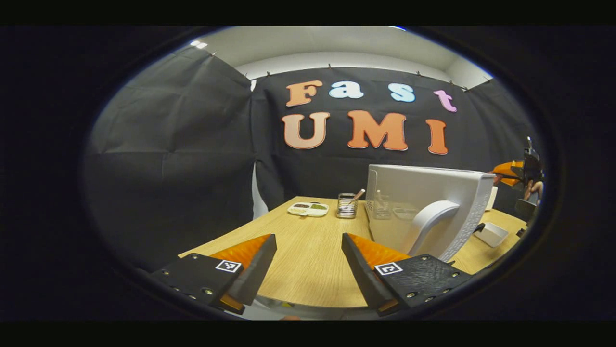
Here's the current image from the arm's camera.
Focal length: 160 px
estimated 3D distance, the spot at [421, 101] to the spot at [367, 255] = 115.0 cm
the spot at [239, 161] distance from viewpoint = 98.5 cm
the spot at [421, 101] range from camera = 71.4 cm
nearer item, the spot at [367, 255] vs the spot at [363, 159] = The spot at [367, 255]
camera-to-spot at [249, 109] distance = 109.3 cm
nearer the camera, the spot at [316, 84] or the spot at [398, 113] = The spot at [398, 113]
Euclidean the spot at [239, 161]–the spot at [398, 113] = 112.3 cm
